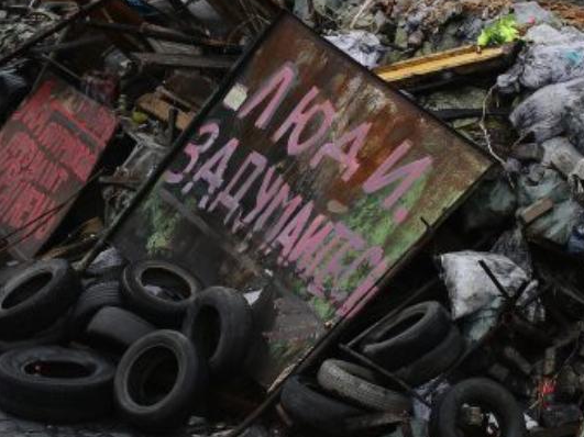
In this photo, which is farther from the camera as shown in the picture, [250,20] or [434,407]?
[250,20]

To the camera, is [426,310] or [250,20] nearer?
[426,310]

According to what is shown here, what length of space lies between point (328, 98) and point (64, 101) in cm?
280

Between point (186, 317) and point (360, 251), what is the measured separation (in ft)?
3.29

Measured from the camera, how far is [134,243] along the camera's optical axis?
501 inches

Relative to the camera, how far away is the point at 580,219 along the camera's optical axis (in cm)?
1105

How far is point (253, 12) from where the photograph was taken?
14.6 m

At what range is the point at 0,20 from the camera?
55.4 ft

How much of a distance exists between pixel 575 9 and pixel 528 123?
2169mm

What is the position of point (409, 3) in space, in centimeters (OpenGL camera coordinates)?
(79, 145, -1428)

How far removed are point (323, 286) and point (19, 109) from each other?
163 inches

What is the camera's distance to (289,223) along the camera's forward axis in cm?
1204

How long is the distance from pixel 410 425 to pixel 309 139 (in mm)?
2395

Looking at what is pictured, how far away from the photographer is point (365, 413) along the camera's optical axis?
10.6 m

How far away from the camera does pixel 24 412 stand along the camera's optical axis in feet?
37.2

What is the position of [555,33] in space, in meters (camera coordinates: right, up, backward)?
(1.64, 1.15, -13.09)

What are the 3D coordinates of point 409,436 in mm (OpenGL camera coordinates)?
(578, -1069, -10433)

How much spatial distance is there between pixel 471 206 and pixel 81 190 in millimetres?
3250

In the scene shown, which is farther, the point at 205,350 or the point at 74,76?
the point at 74,76

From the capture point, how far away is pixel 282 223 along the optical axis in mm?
12089

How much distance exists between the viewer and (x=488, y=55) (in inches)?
511
